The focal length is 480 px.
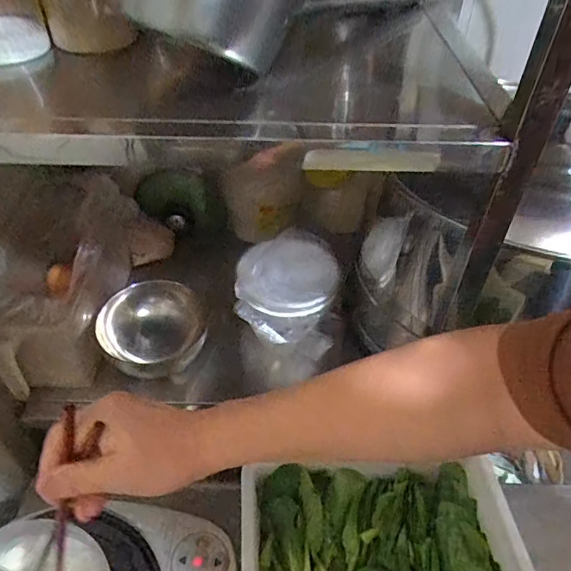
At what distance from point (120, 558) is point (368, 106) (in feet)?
2.315

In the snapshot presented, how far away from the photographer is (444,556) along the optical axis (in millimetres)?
560

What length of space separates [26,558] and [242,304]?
1.261 feet

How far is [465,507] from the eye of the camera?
1.937ft

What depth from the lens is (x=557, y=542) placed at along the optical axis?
0.614 metres

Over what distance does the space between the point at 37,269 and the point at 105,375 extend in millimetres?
220

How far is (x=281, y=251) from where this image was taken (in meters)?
0.713

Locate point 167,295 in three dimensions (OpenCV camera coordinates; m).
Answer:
(-0.171, 0.015, 0.697)

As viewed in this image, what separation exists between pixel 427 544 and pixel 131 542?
34.7 centimetres

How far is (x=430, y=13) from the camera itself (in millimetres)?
583

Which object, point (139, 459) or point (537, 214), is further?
point (537, 214)

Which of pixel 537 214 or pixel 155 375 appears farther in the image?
pixel 155 375

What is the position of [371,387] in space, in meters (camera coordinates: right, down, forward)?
(0.065, 0.077, 0.363)

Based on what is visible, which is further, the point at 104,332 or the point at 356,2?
the point at 104,332

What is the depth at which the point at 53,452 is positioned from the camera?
36.1 centimetres

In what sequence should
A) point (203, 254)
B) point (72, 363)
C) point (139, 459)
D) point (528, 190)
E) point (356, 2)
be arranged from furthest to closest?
point (203, 254)
point (72, 363)
point (356, 2)
point (528, 190)
point (139, 459)

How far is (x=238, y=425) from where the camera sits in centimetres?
37.2

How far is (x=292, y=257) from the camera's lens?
716mm

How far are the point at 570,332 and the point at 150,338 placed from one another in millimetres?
539

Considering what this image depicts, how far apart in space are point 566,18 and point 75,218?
669 millimetres

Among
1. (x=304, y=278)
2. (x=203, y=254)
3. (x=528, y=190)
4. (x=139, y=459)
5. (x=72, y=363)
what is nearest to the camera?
(x=139, y=459)

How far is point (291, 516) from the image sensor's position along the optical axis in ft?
1.816

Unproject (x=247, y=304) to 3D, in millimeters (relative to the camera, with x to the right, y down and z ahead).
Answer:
(-55, 28, 695)
